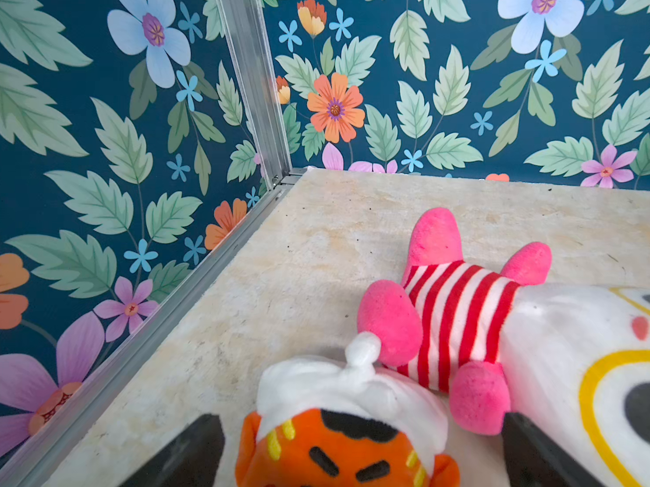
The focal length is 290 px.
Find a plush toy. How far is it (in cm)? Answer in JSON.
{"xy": [343, 439], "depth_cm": 11.9}
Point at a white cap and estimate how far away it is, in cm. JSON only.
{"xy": [305, 382], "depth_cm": 13.5}
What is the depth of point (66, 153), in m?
0.234
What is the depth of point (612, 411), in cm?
10.8
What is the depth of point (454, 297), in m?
0.166
